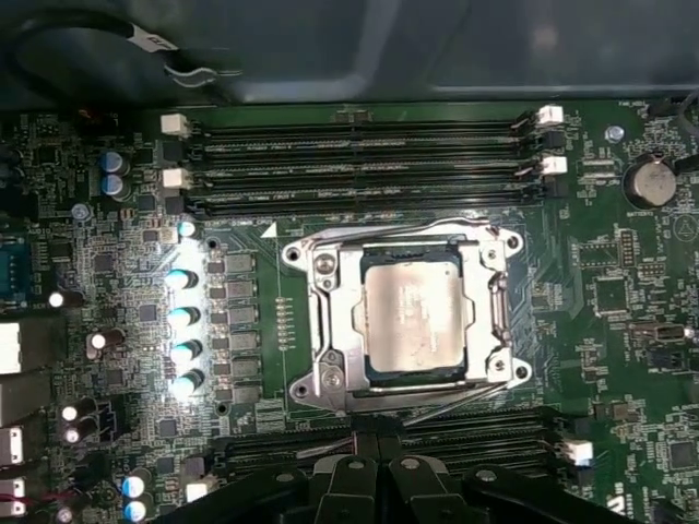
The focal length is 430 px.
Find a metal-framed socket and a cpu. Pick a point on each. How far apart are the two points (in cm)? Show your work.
Metal-framed socket: at (318, 329), depth ≈ 17.6 cm
Cpu: at (414, 317), depth ≈ 17.6 cm
Gap in the image plane ≈ 3.9 cm
Depth gap = 17.6 - 17.6 = 0.0 cm
Distance = √(gap in the image plane² + depth gap²) = √(3.9² + 0.0²) = 3.9 cm
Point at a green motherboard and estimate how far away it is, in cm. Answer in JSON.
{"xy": [634, 317], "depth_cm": 19.5}
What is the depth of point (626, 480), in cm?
19.2
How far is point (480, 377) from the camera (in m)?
0.180
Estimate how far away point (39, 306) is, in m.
0.169
